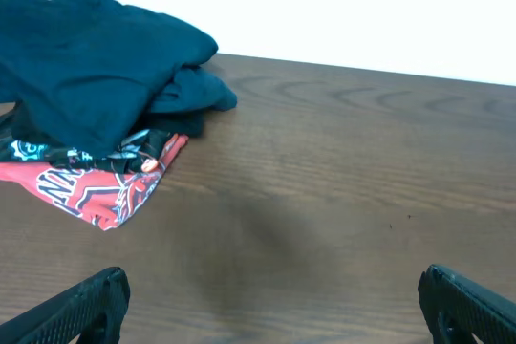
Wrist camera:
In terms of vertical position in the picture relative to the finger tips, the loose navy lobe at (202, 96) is further up.
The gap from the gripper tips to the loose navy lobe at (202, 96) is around 359 millimetres.
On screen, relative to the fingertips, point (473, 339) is lower.
